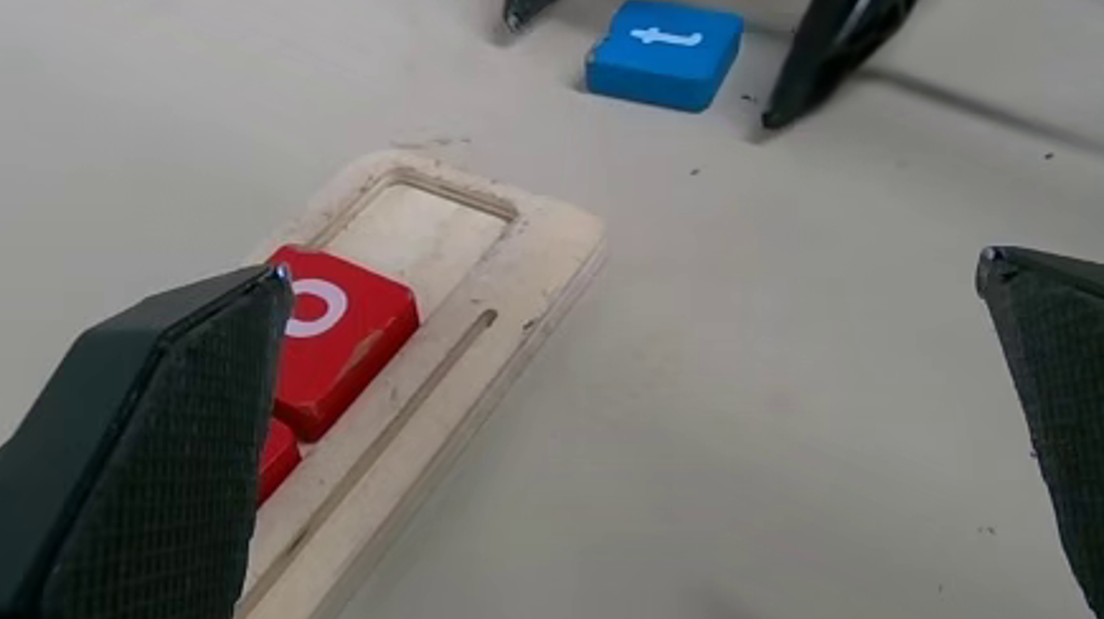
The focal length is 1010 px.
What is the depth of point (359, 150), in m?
0.229
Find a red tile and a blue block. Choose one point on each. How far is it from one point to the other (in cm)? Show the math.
Red tile: pixel (356, 318), depth ≈ 17.0 cm
Blue block: pixel (666, 57), depth ≈ 23.1 cm
Offset across the image ≈ 8.1 cm
Depth offset = 23.1 − 17.0 = 6.1 cm
Straight-line distance = √(offset across the image² + depth offset²) = √(8.1² + 6.1²) = 10.1 cm
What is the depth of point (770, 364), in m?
0.174
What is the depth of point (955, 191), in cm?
20.2
